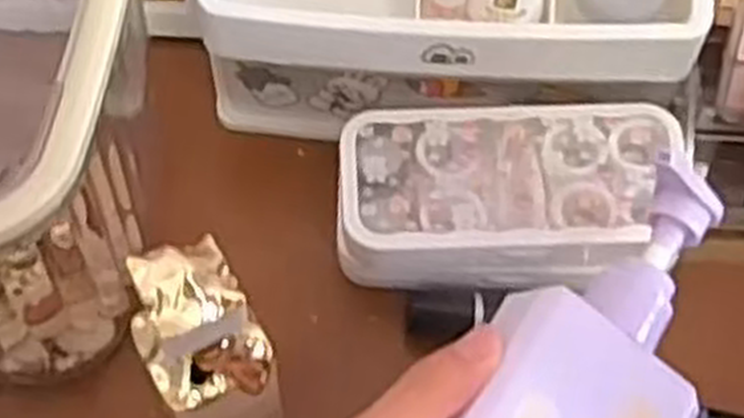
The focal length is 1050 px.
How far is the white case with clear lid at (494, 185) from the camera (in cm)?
42.3
